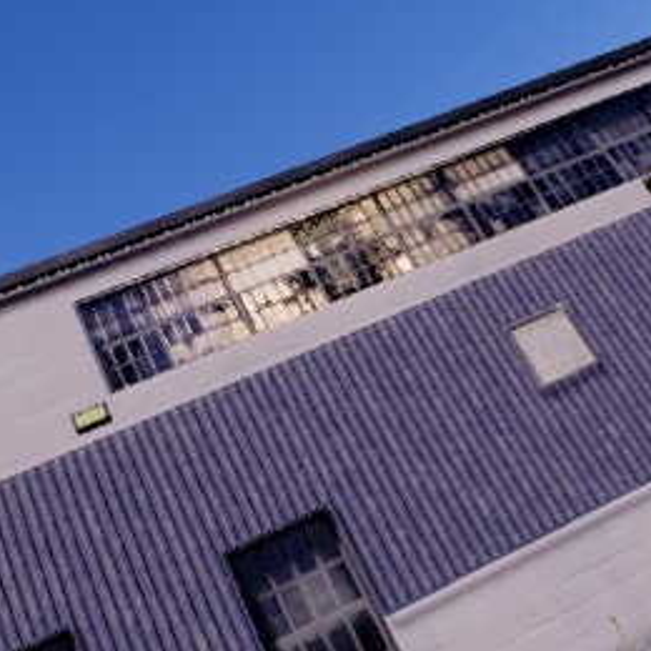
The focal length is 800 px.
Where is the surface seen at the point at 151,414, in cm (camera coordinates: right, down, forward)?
(-238, 120, 1053)

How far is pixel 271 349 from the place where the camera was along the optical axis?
1116 cm

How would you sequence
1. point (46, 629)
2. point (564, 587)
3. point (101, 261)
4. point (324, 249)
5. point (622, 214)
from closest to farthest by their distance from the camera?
point (46, 629), point (564, 587), point (101, 261), point (324, 249), point (622, 214)

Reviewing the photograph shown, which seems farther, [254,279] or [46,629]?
[254,279]

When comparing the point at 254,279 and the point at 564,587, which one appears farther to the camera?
the point at 254,279

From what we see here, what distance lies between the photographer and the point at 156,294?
37.3ft

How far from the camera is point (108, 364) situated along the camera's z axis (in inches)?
427

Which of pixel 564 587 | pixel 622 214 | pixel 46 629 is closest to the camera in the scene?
pixel 46 629

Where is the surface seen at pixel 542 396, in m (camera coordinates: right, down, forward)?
(2.90, 0.99, 11.50)

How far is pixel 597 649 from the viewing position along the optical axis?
10277 mm

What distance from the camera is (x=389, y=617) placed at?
10.0 m

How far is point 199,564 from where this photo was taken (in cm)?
988

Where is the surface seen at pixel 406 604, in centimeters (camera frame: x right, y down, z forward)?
(93, 343, 1006)

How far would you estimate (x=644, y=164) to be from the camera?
44.5ft

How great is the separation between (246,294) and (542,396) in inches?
171

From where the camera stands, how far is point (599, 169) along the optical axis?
13.4 metres

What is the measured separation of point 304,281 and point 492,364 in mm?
2894

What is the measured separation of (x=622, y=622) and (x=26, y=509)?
297 inches

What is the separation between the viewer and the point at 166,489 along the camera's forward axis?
1018 centimetres

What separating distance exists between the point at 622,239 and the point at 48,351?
8664 millimetres

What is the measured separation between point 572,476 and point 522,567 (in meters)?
1.43

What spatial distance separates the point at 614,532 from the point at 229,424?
5174 millimetres

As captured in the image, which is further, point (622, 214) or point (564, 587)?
point (622, 214)
